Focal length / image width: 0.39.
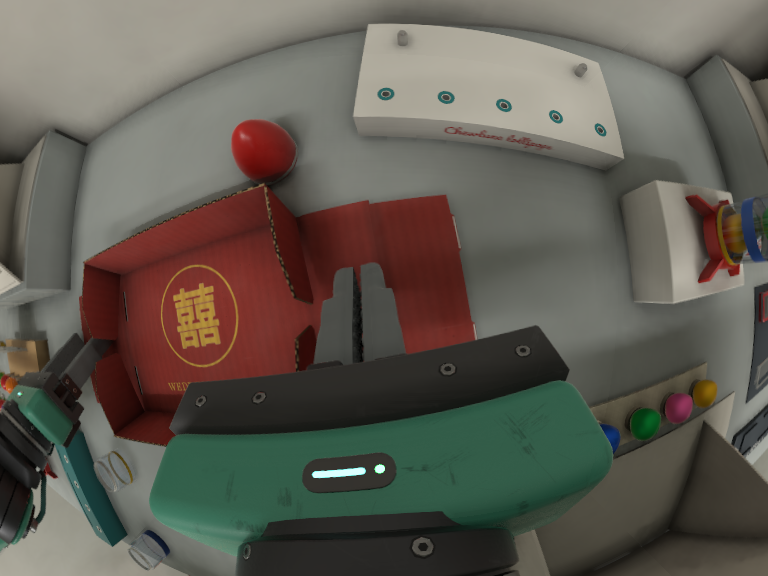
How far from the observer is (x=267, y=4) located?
15.9 centimetres

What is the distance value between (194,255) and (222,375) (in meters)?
0.102

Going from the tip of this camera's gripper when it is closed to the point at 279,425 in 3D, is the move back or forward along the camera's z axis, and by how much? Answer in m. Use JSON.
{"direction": "back", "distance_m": 0.101}

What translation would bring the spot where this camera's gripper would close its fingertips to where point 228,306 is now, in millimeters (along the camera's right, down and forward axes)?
(-108, 18, 45)

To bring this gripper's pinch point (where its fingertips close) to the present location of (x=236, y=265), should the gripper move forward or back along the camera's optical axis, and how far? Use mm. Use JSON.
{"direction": "forward", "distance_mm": 45}

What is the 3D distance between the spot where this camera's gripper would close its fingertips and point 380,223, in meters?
0.056

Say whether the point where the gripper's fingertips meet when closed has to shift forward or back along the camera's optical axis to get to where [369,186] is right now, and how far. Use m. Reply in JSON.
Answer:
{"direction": "forward", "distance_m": 0.041}

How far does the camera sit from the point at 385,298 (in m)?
0.126

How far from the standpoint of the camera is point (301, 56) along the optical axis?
21.3cm

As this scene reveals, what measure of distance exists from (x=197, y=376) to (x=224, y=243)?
115 mm

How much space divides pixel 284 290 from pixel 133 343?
0.605ft

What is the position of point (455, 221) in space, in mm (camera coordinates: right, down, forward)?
(50, -46, 201)

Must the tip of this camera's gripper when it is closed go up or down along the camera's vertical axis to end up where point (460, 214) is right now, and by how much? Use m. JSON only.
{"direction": "up", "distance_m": 0.048}

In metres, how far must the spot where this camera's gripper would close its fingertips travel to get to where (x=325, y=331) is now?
0.056

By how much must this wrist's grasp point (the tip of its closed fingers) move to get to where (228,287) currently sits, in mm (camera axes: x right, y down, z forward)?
(-108, 3, 46)

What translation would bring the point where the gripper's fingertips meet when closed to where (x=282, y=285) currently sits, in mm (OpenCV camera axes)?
(-60, 2, 42)

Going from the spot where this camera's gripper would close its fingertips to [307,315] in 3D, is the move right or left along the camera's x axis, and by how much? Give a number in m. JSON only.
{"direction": "left", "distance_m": 0.041}

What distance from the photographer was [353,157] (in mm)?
207

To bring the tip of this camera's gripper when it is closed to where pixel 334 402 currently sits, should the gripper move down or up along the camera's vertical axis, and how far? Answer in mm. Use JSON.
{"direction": "down", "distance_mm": 32}

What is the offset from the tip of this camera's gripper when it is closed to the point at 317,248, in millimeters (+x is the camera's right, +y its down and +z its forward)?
(-34, -24, 41)
